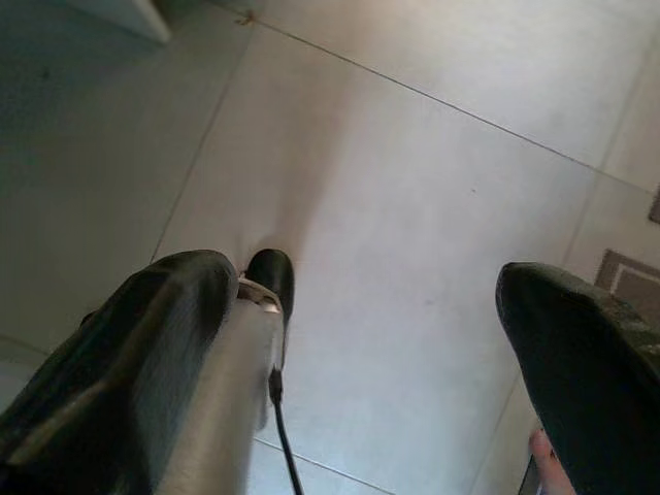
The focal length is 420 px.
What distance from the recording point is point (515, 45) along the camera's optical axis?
68.2cm

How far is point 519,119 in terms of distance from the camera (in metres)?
0.670

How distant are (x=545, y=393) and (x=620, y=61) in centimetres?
82.6

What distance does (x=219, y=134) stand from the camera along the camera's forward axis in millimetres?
638

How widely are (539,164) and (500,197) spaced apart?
3.35 inches

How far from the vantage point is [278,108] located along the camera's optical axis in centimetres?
64.2

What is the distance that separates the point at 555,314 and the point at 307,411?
0.637 meters

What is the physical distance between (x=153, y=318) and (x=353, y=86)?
0.638m

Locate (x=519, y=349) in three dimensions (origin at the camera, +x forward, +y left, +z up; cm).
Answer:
(9.2, -4.2, -2.4)

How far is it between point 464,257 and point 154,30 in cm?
59.5

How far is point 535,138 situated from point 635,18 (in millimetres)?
273

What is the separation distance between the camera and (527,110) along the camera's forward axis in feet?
2.204

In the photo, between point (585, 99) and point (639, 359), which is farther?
point (585, 99)

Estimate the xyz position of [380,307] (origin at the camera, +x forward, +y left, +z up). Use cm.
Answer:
(65.7, -7.9, -10.3)

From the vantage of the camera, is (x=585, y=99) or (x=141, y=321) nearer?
(x=141, y=321)

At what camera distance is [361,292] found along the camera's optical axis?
655mm

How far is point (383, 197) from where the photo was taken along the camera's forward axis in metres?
0.652

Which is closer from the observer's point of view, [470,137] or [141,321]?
[141,321]

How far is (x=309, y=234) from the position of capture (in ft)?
2.125

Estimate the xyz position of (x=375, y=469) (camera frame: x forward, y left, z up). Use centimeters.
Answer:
(66.4, -7.4, -36.2)

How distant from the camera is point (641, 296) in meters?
0.680
